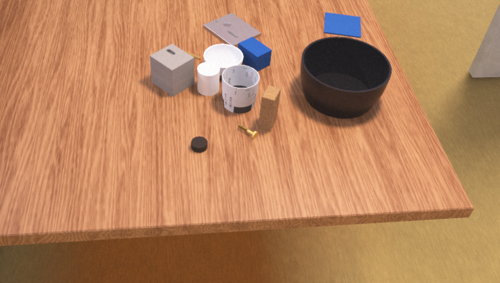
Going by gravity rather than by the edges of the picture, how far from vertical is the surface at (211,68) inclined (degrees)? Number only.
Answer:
90
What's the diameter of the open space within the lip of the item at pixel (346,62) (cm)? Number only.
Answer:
17.3
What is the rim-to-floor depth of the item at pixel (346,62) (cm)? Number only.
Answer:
8.2
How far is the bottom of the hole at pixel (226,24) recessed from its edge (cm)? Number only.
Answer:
0.4
